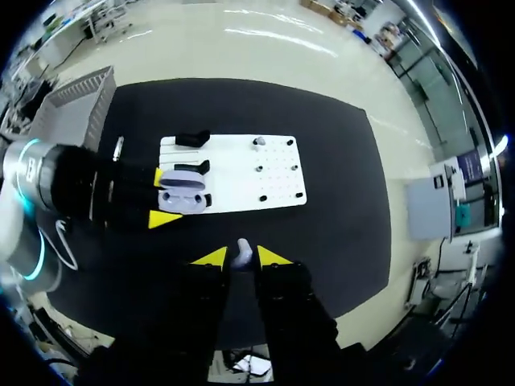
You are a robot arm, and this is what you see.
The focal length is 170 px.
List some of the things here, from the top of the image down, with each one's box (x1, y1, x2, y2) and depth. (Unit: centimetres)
- black plastic part: [175, 130, 210, 148], 30.1 cm
- white pegboard: [159, 135, 307, 213], 33.4 cm
- black plastic part: [174, 160, 210, 175], 28.8 cm

